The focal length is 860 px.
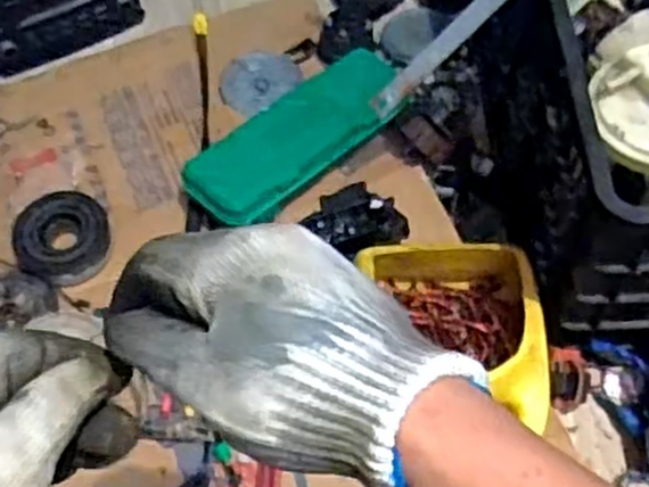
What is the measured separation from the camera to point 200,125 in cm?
104.2

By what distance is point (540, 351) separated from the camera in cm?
80.0

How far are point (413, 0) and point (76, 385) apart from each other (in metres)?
0.94

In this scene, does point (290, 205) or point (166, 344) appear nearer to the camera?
point (166, 344)

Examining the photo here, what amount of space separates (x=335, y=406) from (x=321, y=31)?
2.991ft

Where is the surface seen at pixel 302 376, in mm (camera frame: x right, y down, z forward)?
(-7, 43, 278)

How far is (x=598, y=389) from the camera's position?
883 mm

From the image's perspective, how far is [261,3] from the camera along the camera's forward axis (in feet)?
3.89

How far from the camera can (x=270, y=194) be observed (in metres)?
0.93

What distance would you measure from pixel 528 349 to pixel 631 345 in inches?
5.31

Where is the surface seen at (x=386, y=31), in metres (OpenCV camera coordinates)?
(0.079, -0.273, 1.140)

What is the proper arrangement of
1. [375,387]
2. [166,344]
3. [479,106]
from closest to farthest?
[375,387], [166,344], [479,106]

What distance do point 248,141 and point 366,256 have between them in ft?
0.68

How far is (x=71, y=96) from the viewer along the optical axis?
43.21 inches

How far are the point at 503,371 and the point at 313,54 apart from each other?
0.52 m

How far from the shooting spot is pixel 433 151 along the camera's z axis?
98.3cm

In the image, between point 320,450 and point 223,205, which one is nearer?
point 320,450

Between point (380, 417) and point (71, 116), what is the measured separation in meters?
0.90

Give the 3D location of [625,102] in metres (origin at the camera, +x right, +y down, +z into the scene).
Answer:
(0.253, -0.117, 0.750)

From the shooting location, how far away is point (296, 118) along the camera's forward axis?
0.97m

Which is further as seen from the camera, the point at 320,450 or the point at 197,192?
the point at 197,192

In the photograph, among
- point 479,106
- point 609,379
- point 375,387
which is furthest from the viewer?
point 479,106

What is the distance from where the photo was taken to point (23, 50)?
110.4 cm
